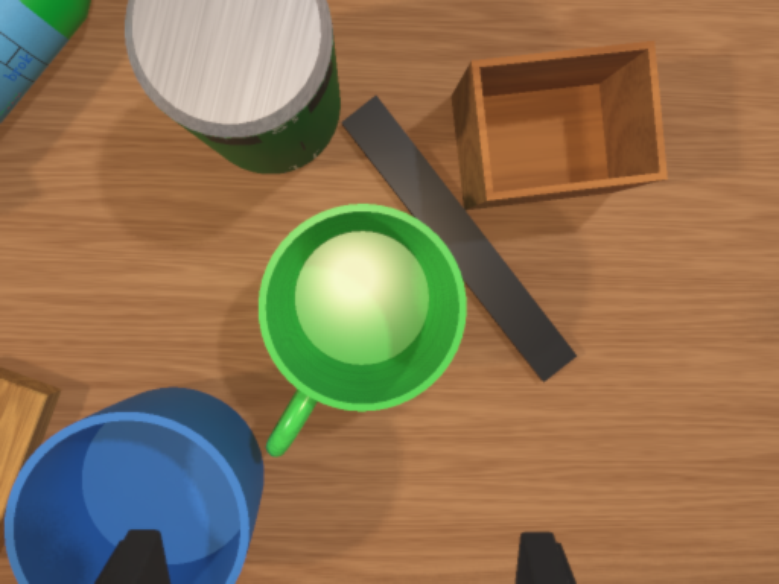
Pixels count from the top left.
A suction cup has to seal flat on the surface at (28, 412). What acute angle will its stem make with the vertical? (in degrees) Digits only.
0

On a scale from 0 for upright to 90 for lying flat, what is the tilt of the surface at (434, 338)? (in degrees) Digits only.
6

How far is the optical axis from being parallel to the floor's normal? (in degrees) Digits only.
4

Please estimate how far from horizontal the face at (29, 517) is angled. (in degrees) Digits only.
88

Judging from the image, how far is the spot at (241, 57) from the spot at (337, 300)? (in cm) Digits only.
14.3

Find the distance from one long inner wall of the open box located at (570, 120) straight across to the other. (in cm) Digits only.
5.5

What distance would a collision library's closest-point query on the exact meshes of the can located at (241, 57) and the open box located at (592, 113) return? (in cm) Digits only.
5.9

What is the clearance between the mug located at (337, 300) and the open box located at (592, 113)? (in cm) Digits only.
2.8

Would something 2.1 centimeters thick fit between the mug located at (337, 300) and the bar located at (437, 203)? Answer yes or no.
No.

